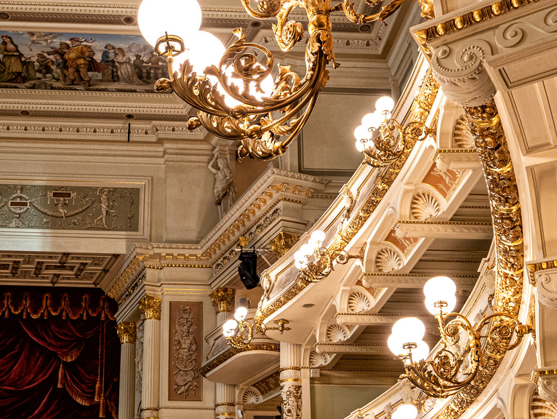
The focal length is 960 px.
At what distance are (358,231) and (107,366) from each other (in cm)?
900

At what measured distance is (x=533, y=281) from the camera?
3877mm

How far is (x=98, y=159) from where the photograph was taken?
15.1 meters

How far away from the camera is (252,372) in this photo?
538 inches

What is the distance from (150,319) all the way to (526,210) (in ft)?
36.7

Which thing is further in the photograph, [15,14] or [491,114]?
[15,14]

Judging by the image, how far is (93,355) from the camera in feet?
54.8

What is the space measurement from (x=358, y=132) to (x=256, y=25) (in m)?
6.78

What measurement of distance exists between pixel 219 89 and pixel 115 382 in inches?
536

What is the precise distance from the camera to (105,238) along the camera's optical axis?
48.7 ft

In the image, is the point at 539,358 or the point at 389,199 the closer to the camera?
the point at 539,358

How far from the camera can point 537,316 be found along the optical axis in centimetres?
426

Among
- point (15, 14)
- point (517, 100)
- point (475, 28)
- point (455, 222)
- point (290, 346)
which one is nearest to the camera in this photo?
point (475, 28)

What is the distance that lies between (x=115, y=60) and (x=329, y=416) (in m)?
6.22

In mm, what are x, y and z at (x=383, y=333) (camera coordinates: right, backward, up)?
(1238, -11350, -1451)

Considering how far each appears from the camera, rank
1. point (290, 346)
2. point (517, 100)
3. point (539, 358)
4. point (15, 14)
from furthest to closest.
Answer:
1. point (15, 14)
2. point (290, 346)
3. point (539, 358)
4. point (517, 100)

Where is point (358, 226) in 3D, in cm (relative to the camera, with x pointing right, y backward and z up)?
(73, -872, -15)

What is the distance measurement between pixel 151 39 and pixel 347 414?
348 inches

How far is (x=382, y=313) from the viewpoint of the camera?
10246 millimetres

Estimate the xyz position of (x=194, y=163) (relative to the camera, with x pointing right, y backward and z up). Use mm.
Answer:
(-1329, -15171, 735)

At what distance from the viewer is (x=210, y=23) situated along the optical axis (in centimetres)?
1377

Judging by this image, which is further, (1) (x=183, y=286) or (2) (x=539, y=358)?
(1) (x=183, y=286)

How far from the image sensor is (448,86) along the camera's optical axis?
2.82 meters
